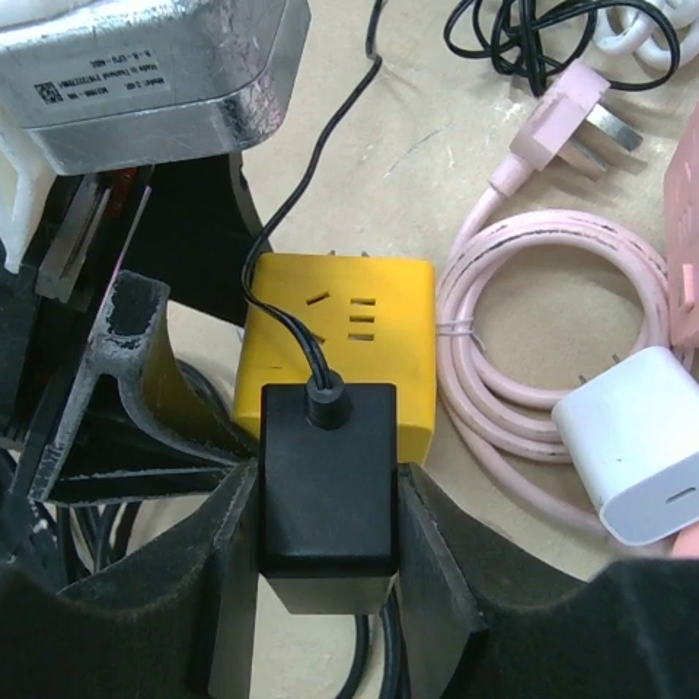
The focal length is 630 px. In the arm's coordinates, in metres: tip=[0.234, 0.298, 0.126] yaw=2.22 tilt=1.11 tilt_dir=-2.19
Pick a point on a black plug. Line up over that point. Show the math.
Black plug: at (325, 466)
Going straight down, the gripper lands at: (331, 470)
Error right in the image ≈ 0.004 m
Error up in the image ≈ 0.001 m
Image right, in the arm's axes = (cos(yaw), sin(yaw)) = (cos(2.22), sin(2.22)) = (-0.605, 0.797)
Image up, in the arm's axes = (-sin(yaw), cos(yaw)) = (-0.797, -0.605)
Move = error right · image right + error up · image up = 0.004 · (-0.605, 0.797) + 0.001 · (-0.797, -0.605) = (-0.003, 0.003) m
Target = tip + move = (0.234, 0.298) + (-0.003, 0.003) = (0.231, 0.301) m
Length of the move = √((-0.003)² + 0.003²) = 0.004 m
Lined up to begin with (within 0.02 m)? 0.004 < 0.02, so yes
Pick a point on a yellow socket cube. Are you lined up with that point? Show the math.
Yellow socket cube: at (372, 312)
Going straight down, the gripper lands at: (331, 470)
Error right in the image ≈ -0.009 m (measured parallel to the ground, though from here the point appears right of the landing spot)
Error up in the image ≈ 0.049 m
Image right, in the arm's axes = (cos(yaw), sin(yaw)) = (cos(2.22), sin(2.22)) = (-0.605, 0.797)
Image up, in the arm's axes = (-sin(yaw), cos(yaw)) = (-0.797, -0.605)
Move = error right · image right + error up · image up = -0.009 · (-0.605, 0.797) + 0.049 · (-0.797, -0.605) = (-0.034, -0.037) m
Target = tip + move = (0.234, 0.298) + (-0.034, -0.037) = (0.200, 0.261) m
Length of the move = √((-0.034)² + (-0.037)²) = 0.050 m
Lined up (within 0.02 m)? 0.050 ≥ 0.02, so no
